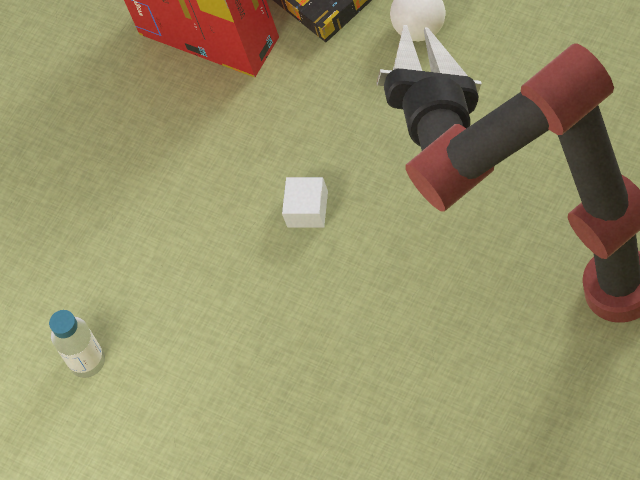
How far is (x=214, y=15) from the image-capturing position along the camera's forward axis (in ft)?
9.00

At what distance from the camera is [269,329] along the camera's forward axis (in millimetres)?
2681

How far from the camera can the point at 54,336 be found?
262.5 centimetres

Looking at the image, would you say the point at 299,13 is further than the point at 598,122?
Yes

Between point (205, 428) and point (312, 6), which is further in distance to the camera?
point (312, 6)

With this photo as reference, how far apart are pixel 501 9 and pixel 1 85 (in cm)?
63.7

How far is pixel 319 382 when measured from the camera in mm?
2639

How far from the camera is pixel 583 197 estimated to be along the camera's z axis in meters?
2.41

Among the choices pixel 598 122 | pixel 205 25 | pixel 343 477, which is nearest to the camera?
pixel 598 122

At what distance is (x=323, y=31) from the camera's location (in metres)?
2.83

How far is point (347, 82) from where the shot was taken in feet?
9.24

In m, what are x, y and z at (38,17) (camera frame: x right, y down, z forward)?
(-0.360, -0.285, 2.944)

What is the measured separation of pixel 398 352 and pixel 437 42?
359 mm

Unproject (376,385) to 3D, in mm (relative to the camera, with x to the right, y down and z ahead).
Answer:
(64, 166, 2624)

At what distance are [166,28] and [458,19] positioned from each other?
1.184 feet

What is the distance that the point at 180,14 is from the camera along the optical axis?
278.8 cm

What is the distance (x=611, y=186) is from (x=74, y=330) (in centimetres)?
64.2

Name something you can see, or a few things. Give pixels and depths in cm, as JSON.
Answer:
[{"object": "ball", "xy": [417, 16], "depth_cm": 277.3}]
